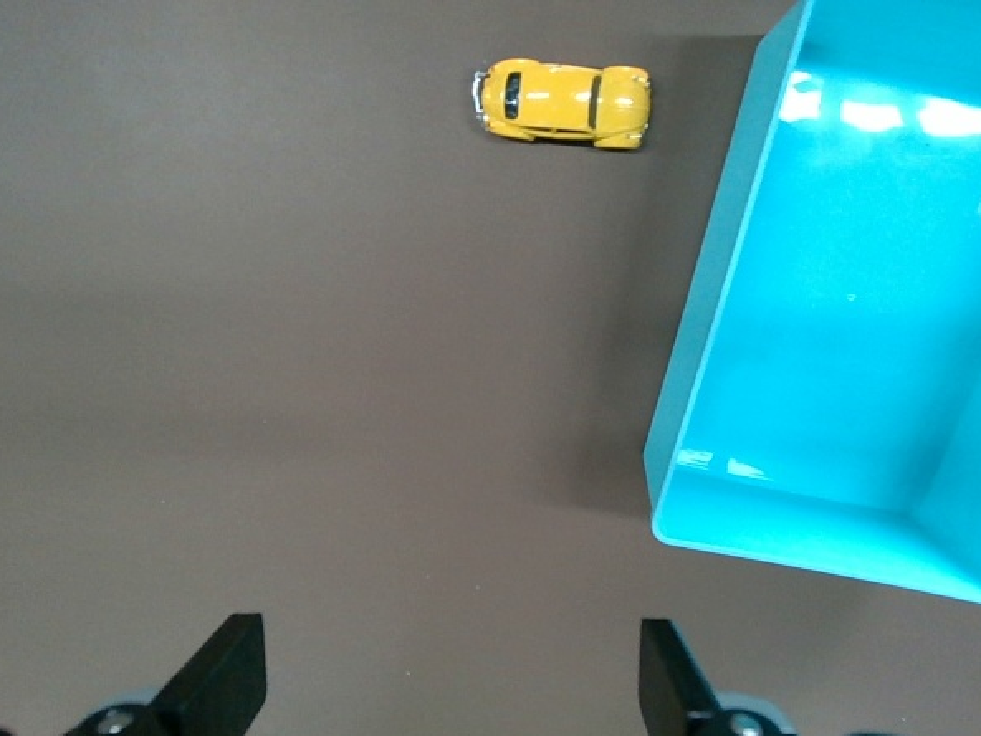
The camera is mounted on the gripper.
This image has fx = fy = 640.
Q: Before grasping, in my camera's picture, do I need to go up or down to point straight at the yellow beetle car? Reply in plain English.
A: Move the hand up.
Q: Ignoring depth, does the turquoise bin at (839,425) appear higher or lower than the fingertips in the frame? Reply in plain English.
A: In the frame, the turquoise bin at (839,425) appears higher than the fingertips.
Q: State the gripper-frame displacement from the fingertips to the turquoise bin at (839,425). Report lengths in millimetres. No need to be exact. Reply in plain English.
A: Roughly 266 millimetres to the right, 4 millimetres up and 309 millimetres forward.
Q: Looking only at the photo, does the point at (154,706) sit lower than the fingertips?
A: Yes.
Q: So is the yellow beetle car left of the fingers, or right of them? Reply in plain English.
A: It's right for the yellow beetle car.
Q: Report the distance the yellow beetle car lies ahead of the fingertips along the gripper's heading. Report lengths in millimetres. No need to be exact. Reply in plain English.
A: 254 millimetres along the approach axis.
